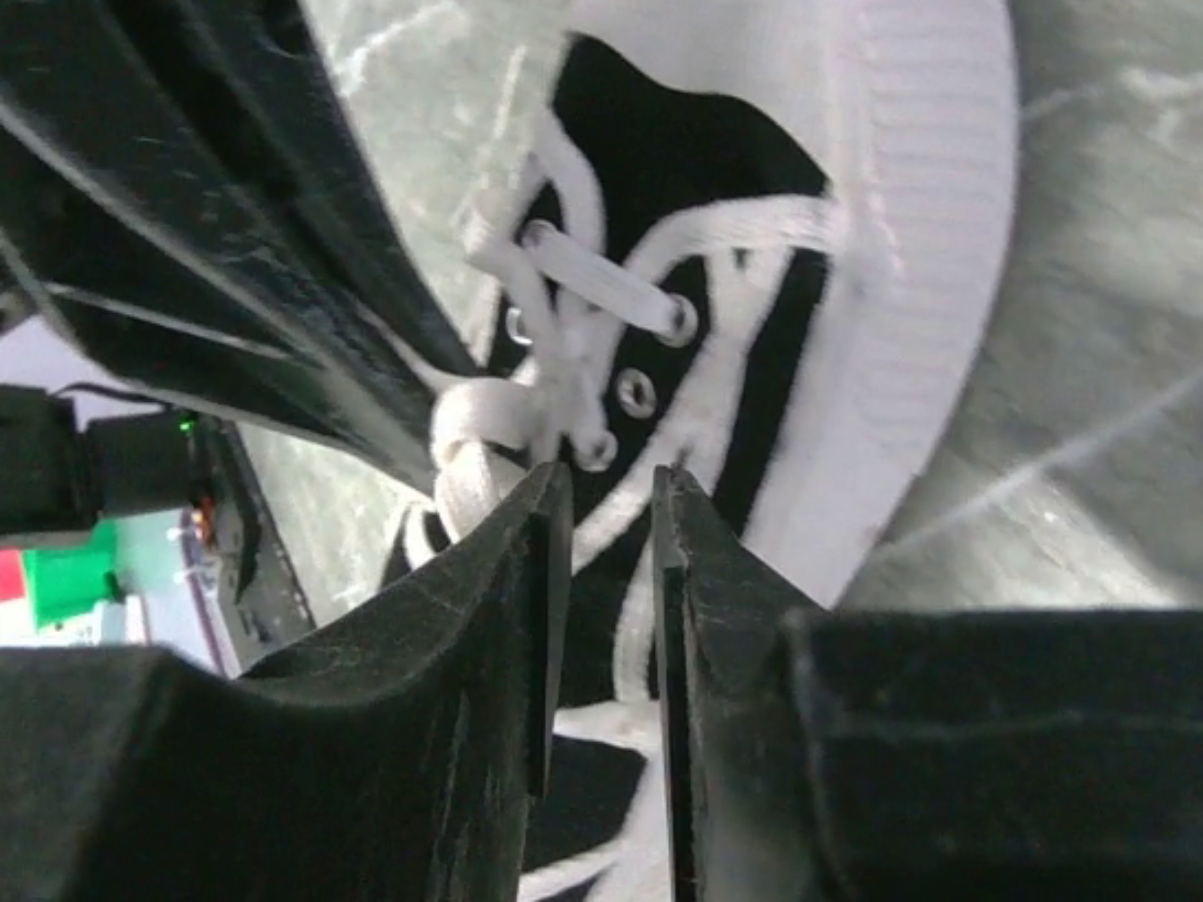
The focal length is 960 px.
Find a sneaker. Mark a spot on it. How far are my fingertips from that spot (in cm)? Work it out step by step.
Where the fingertips would meet: at (611, 489), depth: about 14.9 cm
Sneaker: at (737, 247), depth: about 14.7 cm
Forward = object depth - fingertip depth = 14.7 - 14.9 = -0.2 cm
Right of the fingertips: about 1.9 cm
Down from the fingertips: about -3.7 cm
Total distance = sqrt(forward^2 + right^2 + down^2) = sqrt((-0.2)^2 + 1.9^2 + (-3.7)^2) = 4.2 cm
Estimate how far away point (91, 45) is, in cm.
11.9
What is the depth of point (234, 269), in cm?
13.3
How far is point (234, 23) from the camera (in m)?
0.13
